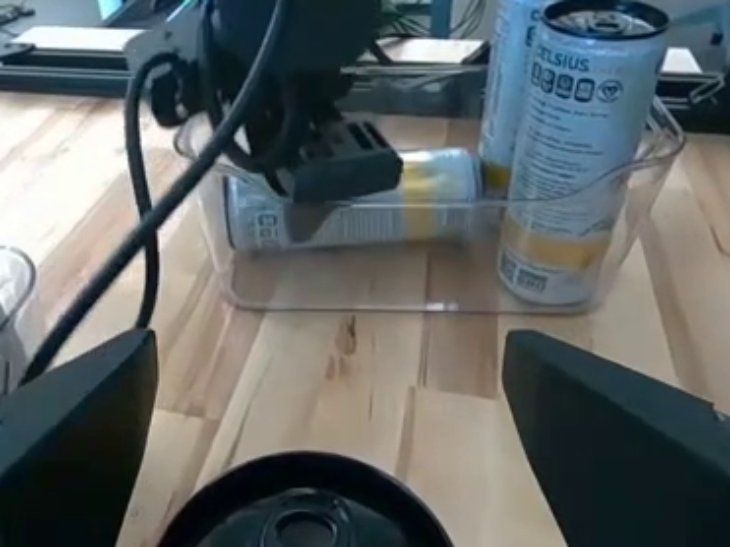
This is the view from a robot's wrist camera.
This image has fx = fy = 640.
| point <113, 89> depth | 597 mm |
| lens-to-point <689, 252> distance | 422 mm |
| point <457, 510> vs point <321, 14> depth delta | 57 mm |
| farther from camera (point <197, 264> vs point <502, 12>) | point <197, 264> |
